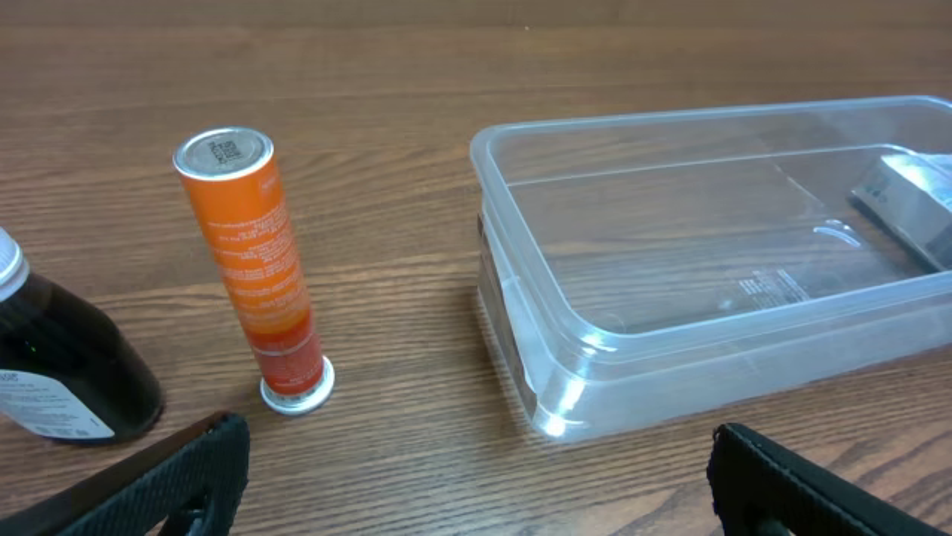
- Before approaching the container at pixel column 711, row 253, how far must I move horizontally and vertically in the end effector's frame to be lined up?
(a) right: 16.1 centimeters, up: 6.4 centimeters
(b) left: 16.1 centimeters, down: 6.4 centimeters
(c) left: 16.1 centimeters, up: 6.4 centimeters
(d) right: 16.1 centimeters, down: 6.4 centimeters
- d
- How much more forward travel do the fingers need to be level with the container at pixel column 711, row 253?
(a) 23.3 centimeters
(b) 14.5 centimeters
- a
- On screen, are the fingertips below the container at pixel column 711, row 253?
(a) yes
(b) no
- a
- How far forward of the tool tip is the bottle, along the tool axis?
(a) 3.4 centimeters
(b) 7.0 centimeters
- b
